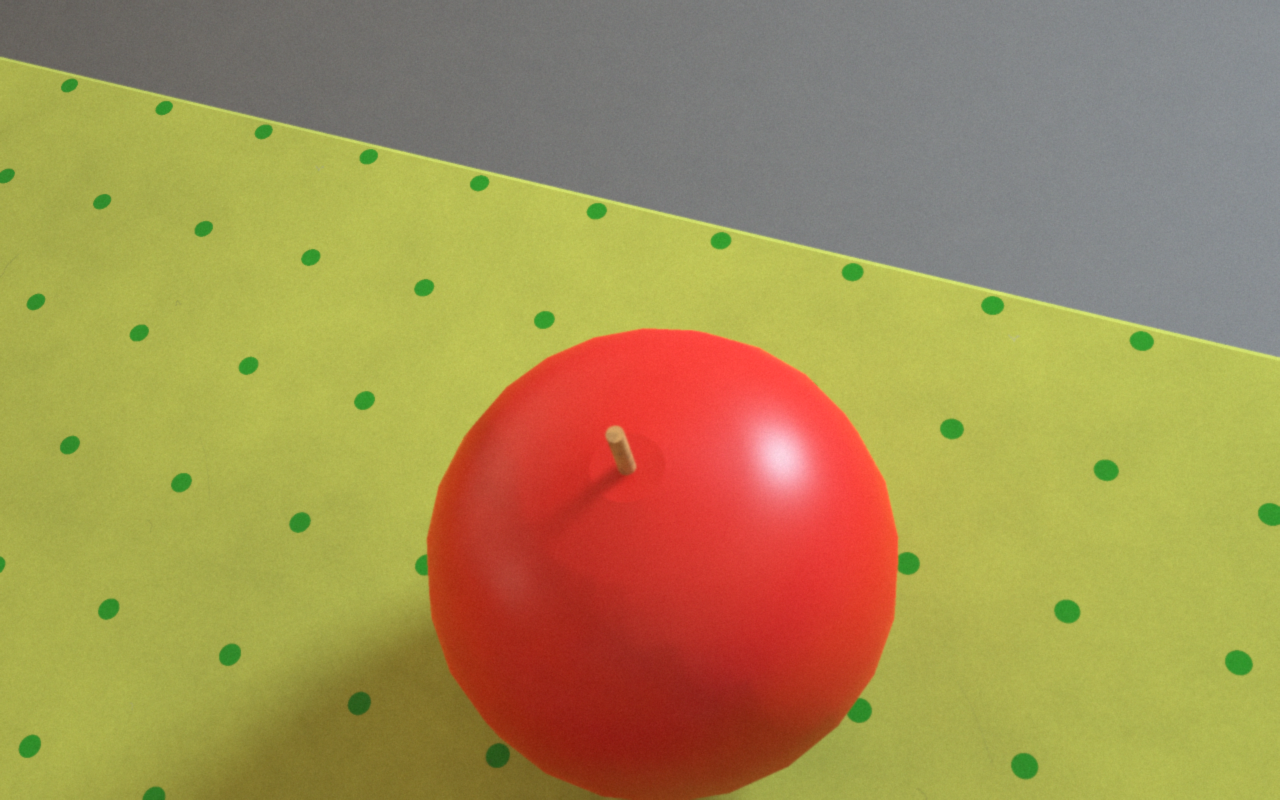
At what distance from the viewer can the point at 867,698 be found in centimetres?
24.7

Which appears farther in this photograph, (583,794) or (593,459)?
(583,794)

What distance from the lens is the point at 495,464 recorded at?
20.7 cm

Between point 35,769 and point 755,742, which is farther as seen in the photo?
point 35,769

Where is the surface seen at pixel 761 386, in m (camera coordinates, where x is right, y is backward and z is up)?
(0.018, -0.209, 0.002)

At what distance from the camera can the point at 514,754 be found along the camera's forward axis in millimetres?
252

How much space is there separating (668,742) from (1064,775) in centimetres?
7.8

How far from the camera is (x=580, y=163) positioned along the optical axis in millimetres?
1244

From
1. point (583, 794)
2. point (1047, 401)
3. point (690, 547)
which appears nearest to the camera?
point (690, 547)

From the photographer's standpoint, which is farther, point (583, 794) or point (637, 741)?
point (583, 794)

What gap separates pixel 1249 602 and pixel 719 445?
109mm

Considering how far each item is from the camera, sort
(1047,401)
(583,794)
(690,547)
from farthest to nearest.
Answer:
(1047,401) → (583,794) → (690,547)

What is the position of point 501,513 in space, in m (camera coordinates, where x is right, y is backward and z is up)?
(-0.020, -0.202, -0.016)

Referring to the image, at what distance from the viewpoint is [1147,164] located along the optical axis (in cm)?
115.2

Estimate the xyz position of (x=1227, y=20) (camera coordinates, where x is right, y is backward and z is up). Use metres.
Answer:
(0.502, -1.209, 0.325)

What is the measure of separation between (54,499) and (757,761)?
167mm

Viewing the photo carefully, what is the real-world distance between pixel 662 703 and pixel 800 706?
21mm

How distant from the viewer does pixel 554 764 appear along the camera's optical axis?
0.209m

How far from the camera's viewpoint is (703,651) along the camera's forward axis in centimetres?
19.3

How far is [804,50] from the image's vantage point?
1.266 meters

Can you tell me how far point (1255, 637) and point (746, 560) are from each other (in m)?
0.104

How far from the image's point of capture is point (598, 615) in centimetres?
19.3

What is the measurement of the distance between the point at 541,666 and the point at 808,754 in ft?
0.223
